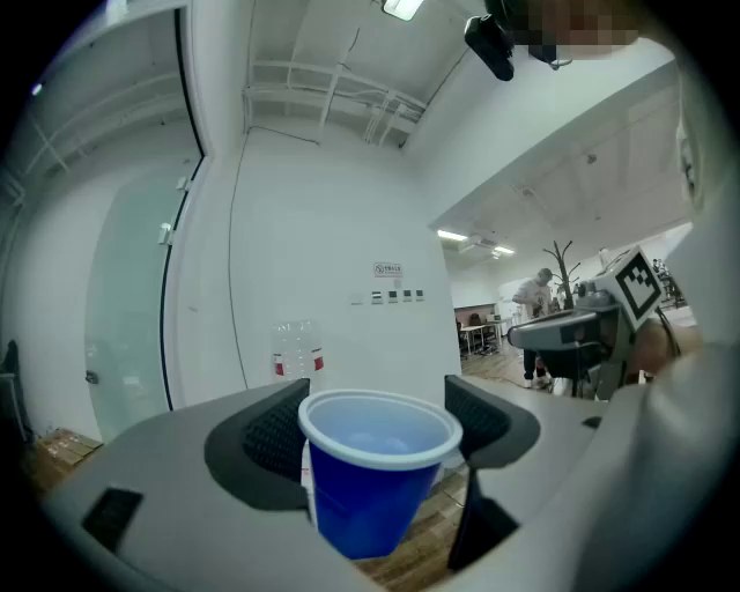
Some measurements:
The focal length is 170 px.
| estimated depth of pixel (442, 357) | 4.4 feet |
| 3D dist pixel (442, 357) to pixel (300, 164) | 6.6 feet |
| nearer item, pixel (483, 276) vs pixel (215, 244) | pixel (215, 244) |
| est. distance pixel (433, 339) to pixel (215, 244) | 5.6 feet |
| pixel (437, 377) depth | 4.3 feet |
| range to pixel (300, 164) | 4.0 feet |
